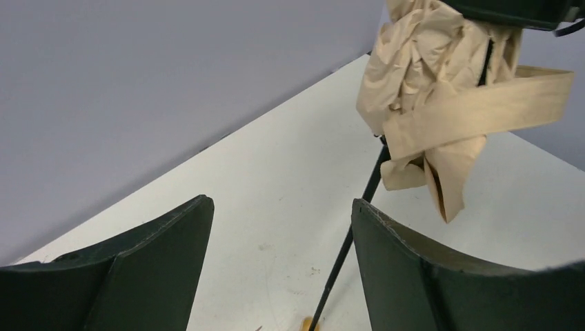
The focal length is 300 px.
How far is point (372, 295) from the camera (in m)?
0.108
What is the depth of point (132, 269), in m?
0.077
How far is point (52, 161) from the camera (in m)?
0.449
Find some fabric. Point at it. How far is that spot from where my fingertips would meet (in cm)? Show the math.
Where the fingertips would meet: at (280, 203), depth ≈ 14.9 cm
Fabric: at (425, 106), depth ≈ 20.7 cm
Forward = object depth - fingertip depth = 20.7 - 14.9 = 5.8 cm
Right of the fingertips ≈ 9.9 cm
Down from the fingertips ≈ -6.1 cm
Straight-line distance = sqrt(forward^2 + right^2 + down^2) = sqrt(5.8^2 + 9.9^2 + (-6.1)^2) = 13.0 cm
